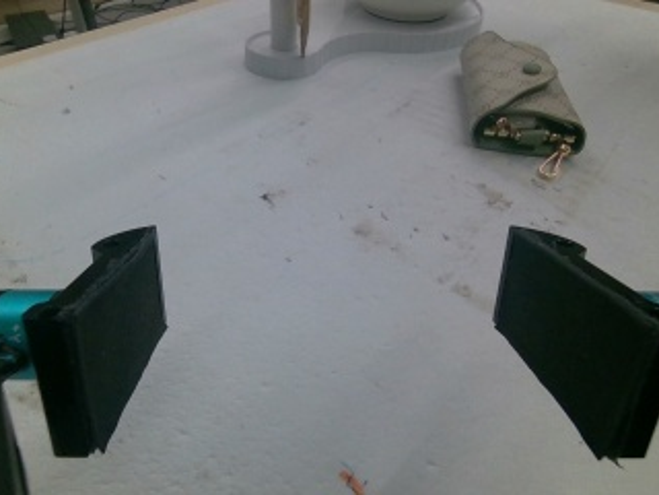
Question: Which one is more in the foreground, point x=592, y=73 or point x=433, y=320?
Answer: point x=433, y=320

Question: distance from camera to point x=456, y=388, in inches?
Answer: 6.3

Question: From where the camera is, is point x=7, y=219 the more distant one compared to point x=281, y=161? (yes/no)
Answer: No

